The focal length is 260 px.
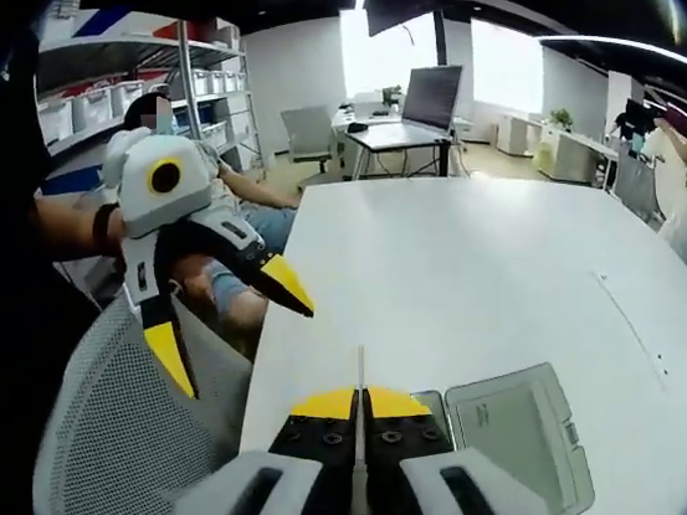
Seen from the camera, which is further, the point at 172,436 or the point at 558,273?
the point at 558,273

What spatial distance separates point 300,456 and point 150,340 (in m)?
0.113

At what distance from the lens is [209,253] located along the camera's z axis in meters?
0.201

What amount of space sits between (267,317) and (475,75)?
505.0cm

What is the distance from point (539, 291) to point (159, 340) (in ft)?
1.503

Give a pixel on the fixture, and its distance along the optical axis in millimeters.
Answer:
(517,447), 138 millimeters

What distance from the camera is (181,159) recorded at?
0.487 feet

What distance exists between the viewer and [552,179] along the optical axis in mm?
2876

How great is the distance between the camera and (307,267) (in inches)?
16.87

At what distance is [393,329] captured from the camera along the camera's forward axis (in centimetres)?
30.9

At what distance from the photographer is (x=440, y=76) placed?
0.671m

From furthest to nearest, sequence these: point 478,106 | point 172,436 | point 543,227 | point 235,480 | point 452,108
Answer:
point 478,106 > point 452,108 > point 543,227 > point 172,436 > point 235,480

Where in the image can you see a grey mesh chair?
(119, 453)

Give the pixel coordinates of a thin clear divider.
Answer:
[362, 369]

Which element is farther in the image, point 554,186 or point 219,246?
point 554,186

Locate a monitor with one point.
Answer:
(431, 99)

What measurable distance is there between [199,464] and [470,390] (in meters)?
0.278

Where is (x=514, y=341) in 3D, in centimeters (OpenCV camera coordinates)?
(21.2, 10.2, 26.2)

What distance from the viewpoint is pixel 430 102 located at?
74.6cm

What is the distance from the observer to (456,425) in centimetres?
16.8

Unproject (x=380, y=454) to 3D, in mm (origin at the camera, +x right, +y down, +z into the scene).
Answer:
(10, 57, 60)
